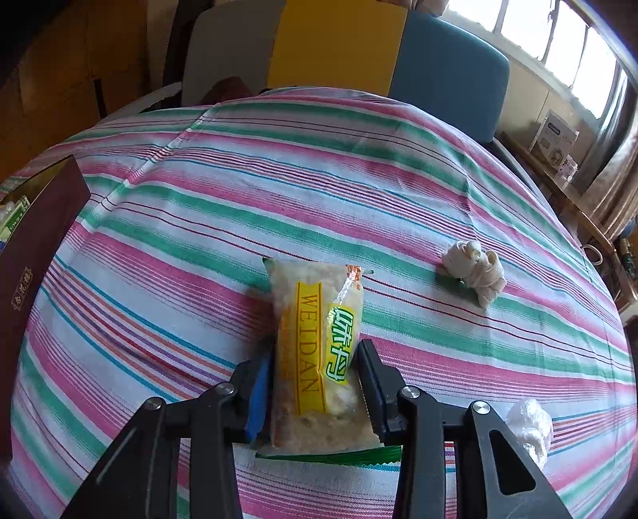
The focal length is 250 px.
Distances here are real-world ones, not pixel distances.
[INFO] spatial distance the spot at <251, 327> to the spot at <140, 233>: 113 millimeters
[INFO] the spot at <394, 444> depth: 64 millimeters
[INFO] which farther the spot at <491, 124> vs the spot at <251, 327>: the spot at <491, 124>
